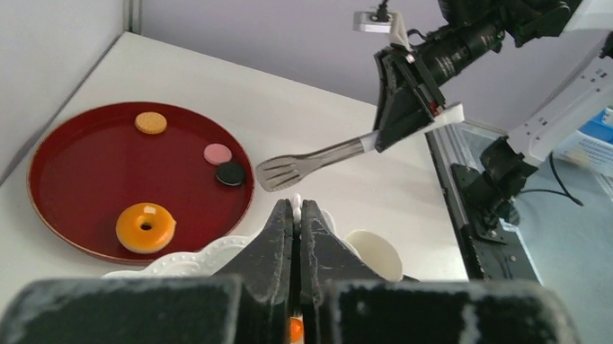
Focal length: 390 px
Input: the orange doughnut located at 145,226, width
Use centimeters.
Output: 6.8 cm.
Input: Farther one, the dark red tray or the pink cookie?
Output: The pink cookie.
